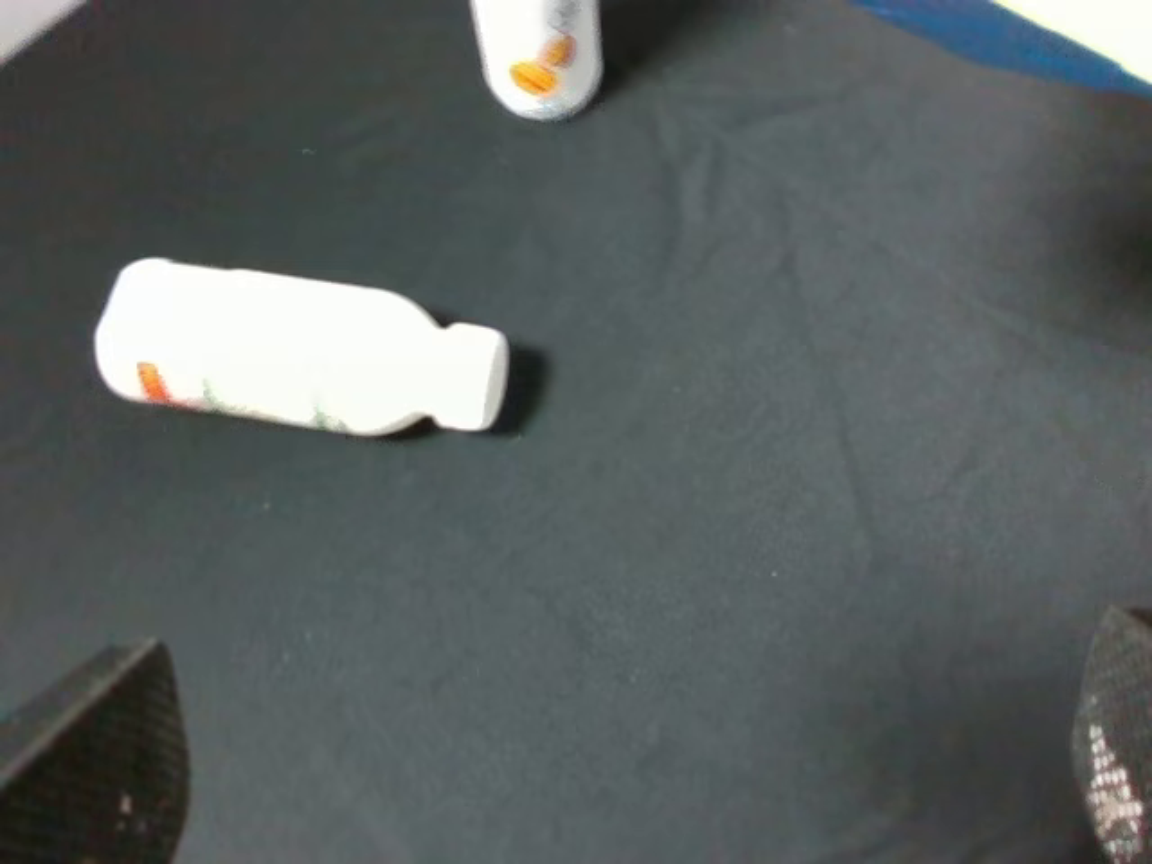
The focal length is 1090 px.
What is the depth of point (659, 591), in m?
0.42
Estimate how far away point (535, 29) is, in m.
0.46
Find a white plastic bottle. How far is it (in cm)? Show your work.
Pixel: (245, 342)
Endpoints: (99, 321), (505, 383)
Size in pixels = √((505 − 99)² + (383 − 321)²) = 411 px
Real size ≈ 15.6 cm
Distance = focal length × real size / size in pixels = 1090 × 15.6 / 411 = 41.4 cm
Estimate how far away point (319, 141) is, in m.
0.51
